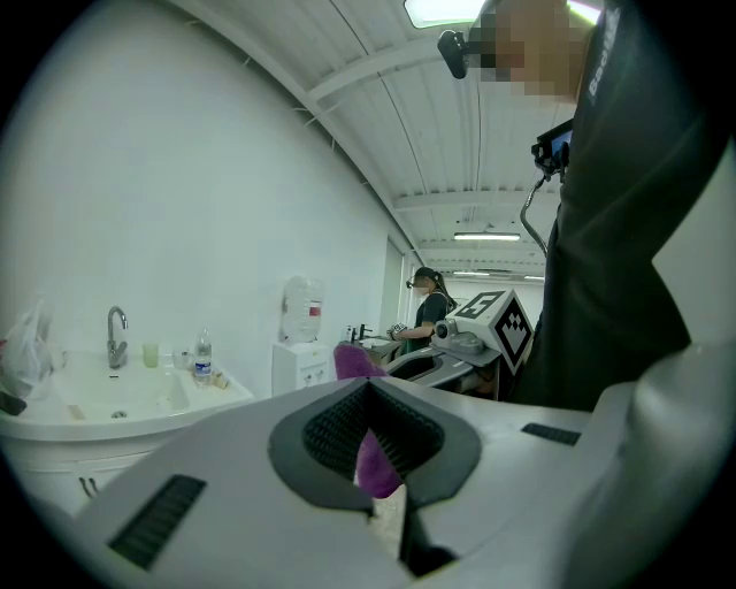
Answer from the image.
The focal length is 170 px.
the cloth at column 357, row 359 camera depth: 0.15 m
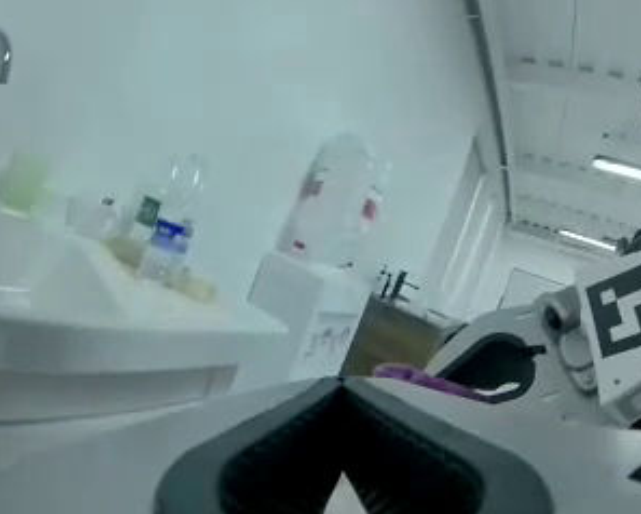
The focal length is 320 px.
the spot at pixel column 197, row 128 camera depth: 0.77 m
